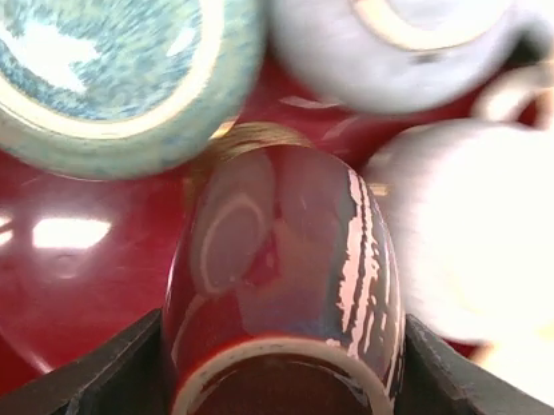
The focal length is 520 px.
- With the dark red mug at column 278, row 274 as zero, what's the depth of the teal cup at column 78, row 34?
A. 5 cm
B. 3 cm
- A.
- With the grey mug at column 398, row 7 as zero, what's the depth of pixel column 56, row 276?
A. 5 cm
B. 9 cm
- B.
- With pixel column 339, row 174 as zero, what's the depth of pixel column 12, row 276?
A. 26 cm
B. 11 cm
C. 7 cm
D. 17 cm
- B.
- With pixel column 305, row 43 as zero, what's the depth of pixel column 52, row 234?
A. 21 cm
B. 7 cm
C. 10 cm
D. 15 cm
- B.
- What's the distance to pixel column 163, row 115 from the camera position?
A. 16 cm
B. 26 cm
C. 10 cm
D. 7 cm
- A.
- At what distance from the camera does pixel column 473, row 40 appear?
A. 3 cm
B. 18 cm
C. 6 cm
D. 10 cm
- B.
